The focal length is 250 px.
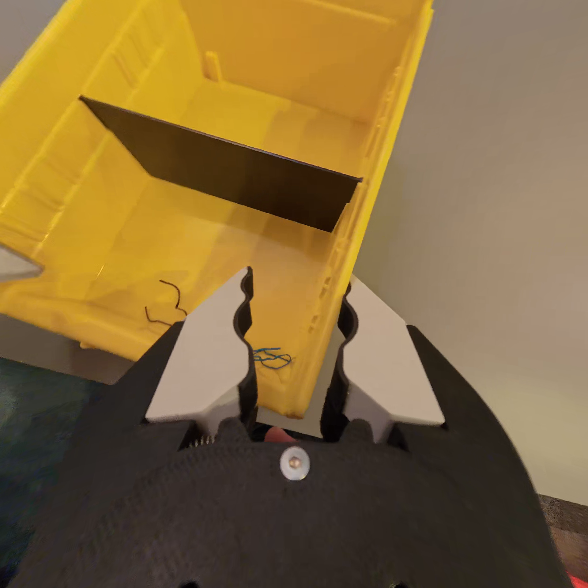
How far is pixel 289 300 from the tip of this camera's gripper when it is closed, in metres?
0.064

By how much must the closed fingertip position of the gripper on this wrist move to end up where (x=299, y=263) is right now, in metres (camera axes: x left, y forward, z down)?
(-0.004, 0.068, -0.013)

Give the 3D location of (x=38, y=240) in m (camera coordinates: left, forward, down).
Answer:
(0.170, 0.164, -0.035)

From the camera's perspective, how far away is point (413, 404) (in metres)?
0.065

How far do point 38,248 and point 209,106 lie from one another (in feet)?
0.661

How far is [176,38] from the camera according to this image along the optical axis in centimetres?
21.4

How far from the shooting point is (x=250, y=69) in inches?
9.40

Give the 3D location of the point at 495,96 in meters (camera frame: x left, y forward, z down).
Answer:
(-0.219, 0.268, -0.215)

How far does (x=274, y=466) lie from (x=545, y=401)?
0.262 m

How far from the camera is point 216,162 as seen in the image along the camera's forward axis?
179 millimetres

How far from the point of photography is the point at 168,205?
22.7 centimetres

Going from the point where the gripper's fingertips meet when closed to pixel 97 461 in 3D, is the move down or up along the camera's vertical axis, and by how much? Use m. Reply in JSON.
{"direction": "down", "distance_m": 0.051}

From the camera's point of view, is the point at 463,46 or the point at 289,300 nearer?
the point at 289,300

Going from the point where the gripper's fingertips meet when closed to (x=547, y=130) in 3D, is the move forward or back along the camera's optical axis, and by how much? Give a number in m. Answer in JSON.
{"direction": "forward", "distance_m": 0.106}

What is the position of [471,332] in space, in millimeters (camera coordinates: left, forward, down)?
(-152, 212, 33)

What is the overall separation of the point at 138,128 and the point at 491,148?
32.3 centimetres

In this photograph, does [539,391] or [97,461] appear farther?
[539,391]

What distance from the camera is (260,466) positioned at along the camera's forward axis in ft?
0.161

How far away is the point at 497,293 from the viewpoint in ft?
0.720

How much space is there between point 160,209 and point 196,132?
0.096 m

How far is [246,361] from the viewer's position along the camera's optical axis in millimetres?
76

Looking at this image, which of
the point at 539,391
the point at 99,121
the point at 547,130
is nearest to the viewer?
the point at 99,121

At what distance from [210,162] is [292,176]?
65 mm

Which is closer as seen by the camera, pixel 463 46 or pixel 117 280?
pixel 117 280

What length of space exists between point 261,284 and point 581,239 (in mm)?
302

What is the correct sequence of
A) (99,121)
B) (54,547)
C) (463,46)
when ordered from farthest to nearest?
(463,46)
(99,121)
(54,547)

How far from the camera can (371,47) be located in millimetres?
193
